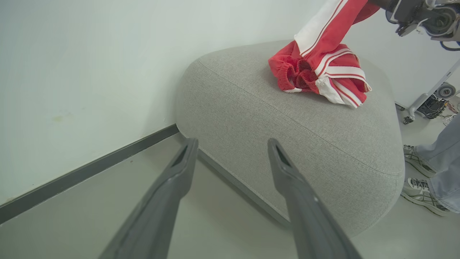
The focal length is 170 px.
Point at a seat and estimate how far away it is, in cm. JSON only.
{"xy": [287, 129], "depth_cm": 34.7}
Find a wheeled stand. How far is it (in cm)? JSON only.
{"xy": [415, 106], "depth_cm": 139.3}
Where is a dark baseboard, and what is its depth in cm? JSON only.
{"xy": [90, 172], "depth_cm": 45.8}
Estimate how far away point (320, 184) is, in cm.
33.9
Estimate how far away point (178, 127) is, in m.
0.52
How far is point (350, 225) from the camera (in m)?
0.34
